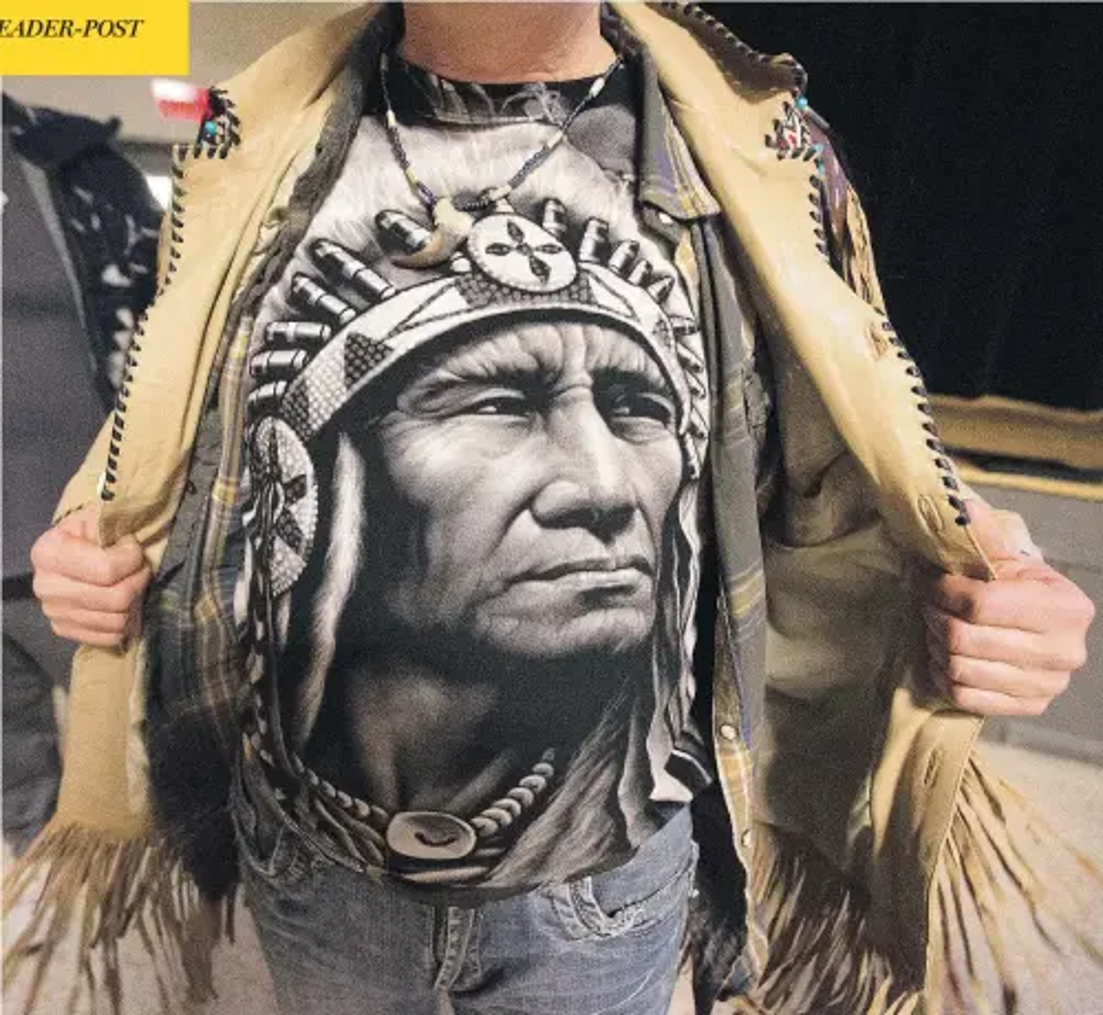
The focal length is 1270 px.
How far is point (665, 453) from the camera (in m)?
0.919
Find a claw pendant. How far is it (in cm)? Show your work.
Pixel: (440, 234)
Endpoints: (415, 265), (459, 210)
Apparent span = √((459 − 415)² + (265 − 210)²) = 70 px
True span ≈ 5.0 cm
Depth = focal length × true span / apparent span = 1270 × 5.0 / 70 = 90.7 cm
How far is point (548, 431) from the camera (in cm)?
88.9
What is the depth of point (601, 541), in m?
0.895
